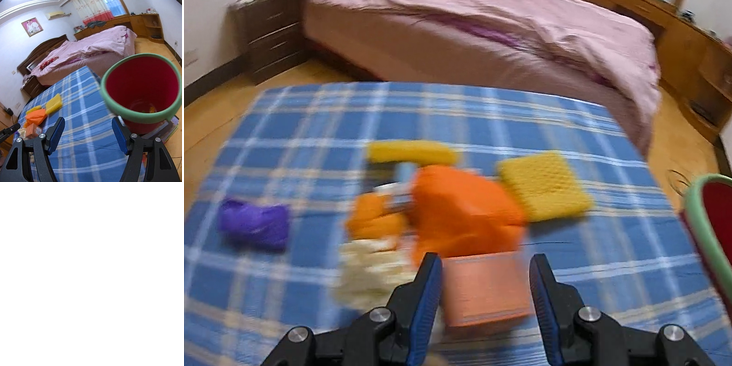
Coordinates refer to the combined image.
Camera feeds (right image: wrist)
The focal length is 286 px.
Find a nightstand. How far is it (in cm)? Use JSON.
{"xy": [270, 34], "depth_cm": 108.3}
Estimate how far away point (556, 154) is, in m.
0.305
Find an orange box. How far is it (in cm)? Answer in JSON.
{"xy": [484, 291], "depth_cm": 15.7}
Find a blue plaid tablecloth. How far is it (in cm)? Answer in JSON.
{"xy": [306, 139], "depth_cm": 26.6}
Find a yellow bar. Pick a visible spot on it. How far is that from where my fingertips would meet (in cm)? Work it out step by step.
Where the fingertips would meet: pixel (489, 261), depth ≈ 13.1 cm
Yellow bar: pixel (409, 154), depth ≈ 23.2 cm
Ahead = object depth - fingertip depth = 23.2 - 13.1 = 10.1 cm
Right of the fingertips ≈ -6.6 cm
Down from the fingertips ≈ -6.3 cm
Distance = √(ahead² + right² + down²) = √(10.1² + (-6.6)² + (-6.3)²) = 13.6 cm
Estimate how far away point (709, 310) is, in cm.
21.4
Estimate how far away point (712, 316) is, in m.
0.210
